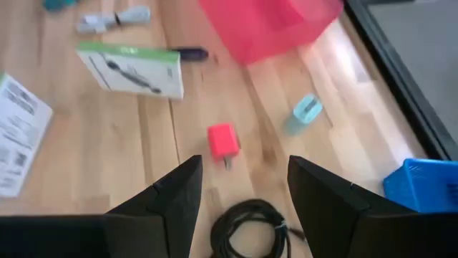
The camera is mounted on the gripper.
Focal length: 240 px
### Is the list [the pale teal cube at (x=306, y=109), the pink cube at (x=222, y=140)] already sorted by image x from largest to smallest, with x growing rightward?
yes

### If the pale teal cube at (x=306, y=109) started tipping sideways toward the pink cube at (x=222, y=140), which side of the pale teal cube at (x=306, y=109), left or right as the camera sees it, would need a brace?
left

